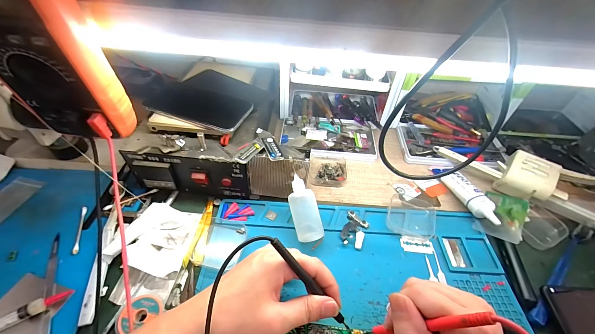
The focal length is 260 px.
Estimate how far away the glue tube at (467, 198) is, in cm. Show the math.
Opposite edges: (449, 175), (499, 225)
Real span ~ 11.1 cm
Span in the image = sqrt((499 - 449)**2 + (225 - 175)**2) = 71 px
Distance = focal length * real span / span in the image = 260 * 11.1 / 71 = 40.6 cm
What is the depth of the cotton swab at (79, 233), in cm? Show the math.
Opposite edges: (85, 206), (74, 255)
Real span ~ 6.6 cm
Span in the image = sqrt((85 - 74)**2 + (255 - 206)**2) = 50 px
Distance = focal length * real span / span in the image = 260 * 6.6 / 50 = 34.3 cm
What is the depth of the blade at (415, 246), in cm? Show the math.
Opposite edges: (400, 242), (433, 247)
Real span ~ 4.6 cm
Span in the image = sqrt((433 - 400)**2 + (247 - 242)**2) = 33 px
Distance = focal length * real span / span in the image = 260 * 4.6 / 33 = 36.2 cm
